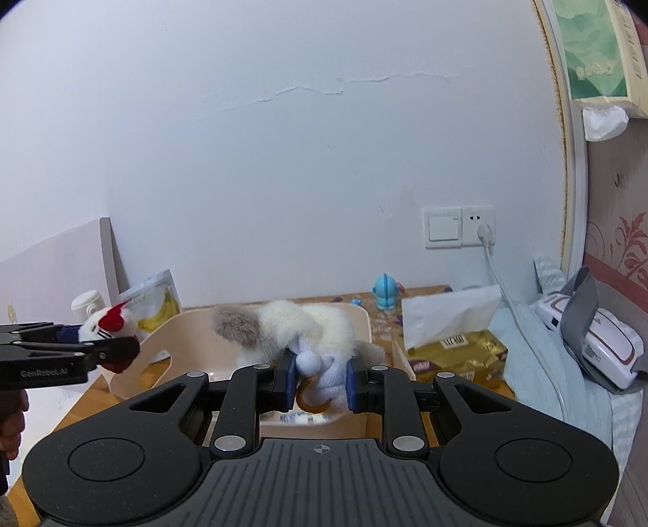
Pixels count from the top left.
Point (138, 281) or point (542, 188): which one is nearer the camera?
Answer: point (542, 188)
Judging by depth only, is point (329, 437) nearer to the viewer than point (296, 93)?
Answer: yes
Seen from the camera, which is farther off, point (418, 377) or point (225, 54)?
Answer: point (225, 54)
i need the depth for point (382, 112)
In meters, please.
Answer: approximately 0.528 meters
Point (382, 112) from point (225, 54), distance? In meters, please.
Answer: approximately 0.367 meters
What is the distance between point (418, 377) and point (296, 93), measured point to point? In meters, please.
Answer: approximately 0.558 meters
